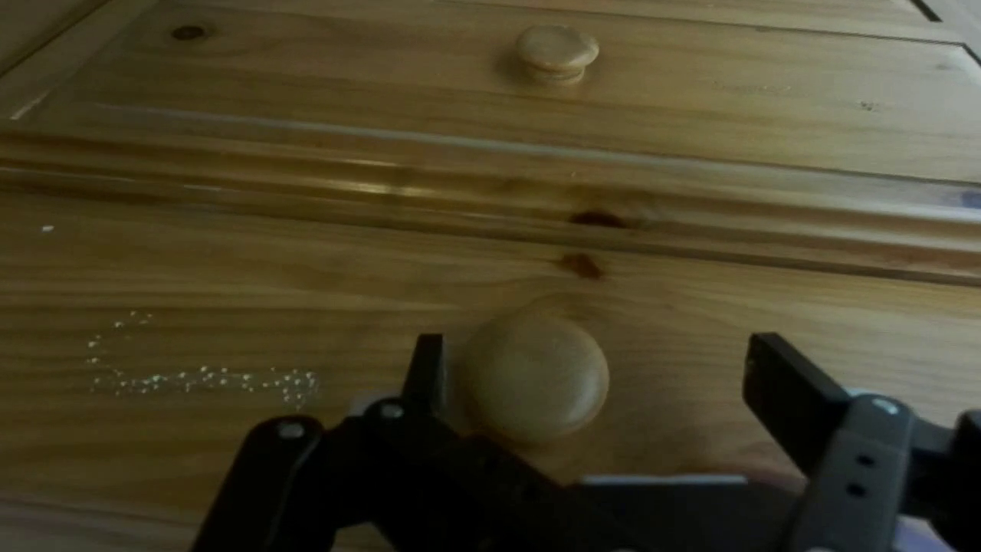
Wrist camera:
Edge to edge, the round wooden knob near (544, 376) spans 1.8 in.
